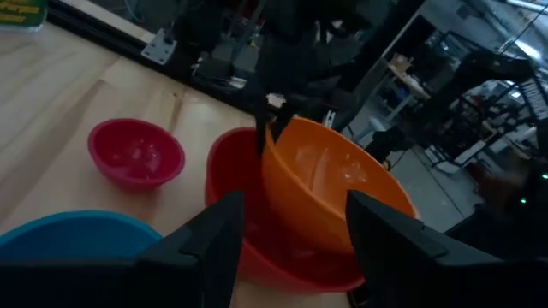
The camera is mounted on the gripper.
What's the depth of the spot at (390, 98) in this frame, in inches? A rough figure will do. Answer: I'd estimate 157 inches.
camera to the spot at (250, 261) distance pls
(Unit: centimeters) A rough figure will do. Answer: The camera is 28 centimeters from the spot at (250, 261).
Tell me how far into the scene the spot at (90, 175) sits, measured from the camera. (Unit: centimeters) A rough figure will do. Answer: Roughly 36 centimeters.
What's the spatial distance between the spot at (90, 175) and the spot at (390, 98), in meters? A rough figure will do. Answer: Just about 4.18 meters.
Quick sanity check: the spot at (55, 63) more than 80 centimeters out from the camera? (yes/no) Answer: no
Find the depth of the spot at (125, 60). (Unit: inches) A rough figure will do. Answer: Somewhere near 24 inches.
